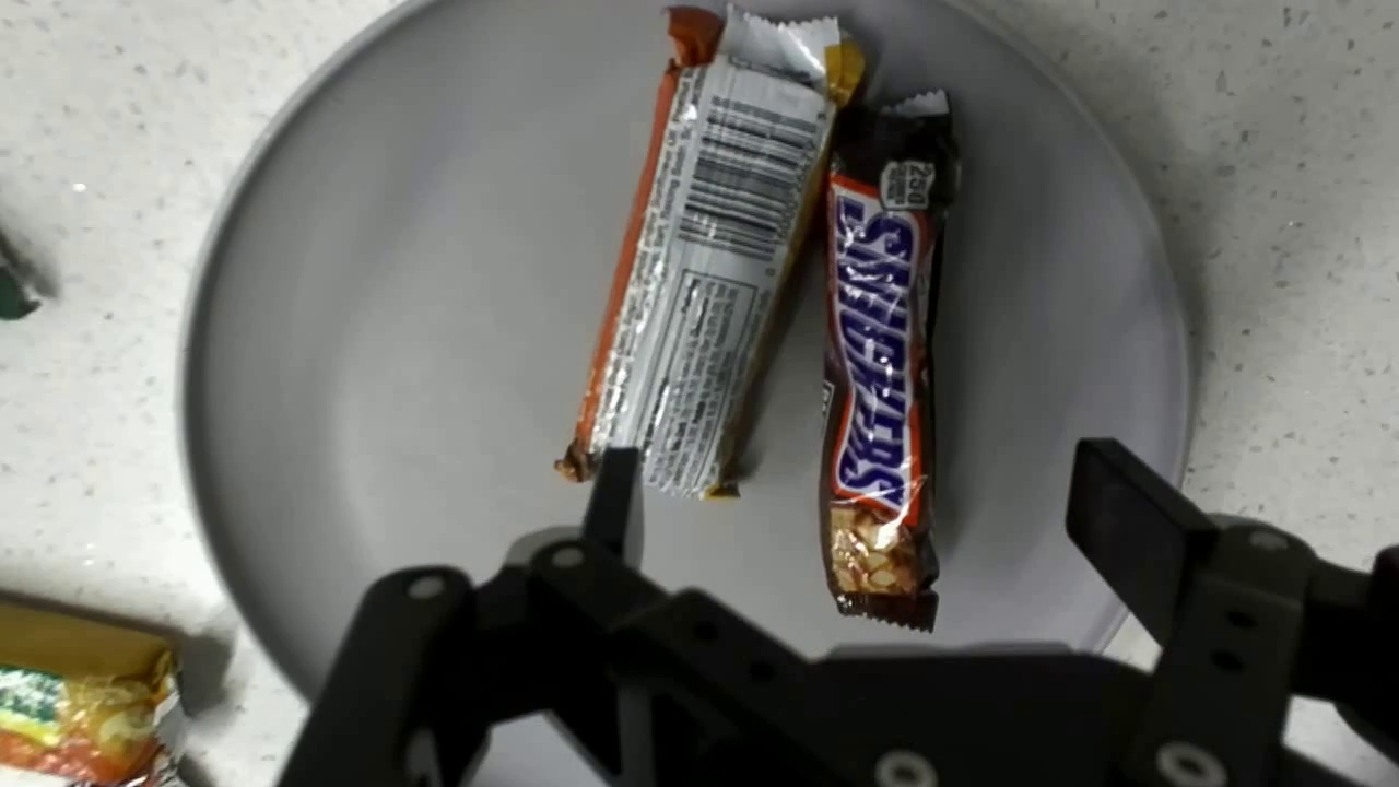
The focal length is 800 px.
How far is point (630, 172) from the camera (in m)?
0.197
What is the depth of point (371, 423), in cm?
21.7
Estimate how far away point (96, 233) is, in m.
0.200
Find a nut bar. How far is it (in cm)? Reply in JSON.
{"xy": [891, 184], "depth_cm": 17.5}
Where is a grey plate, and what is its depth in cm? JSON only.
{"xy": [396, 313], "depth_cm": 20.7}
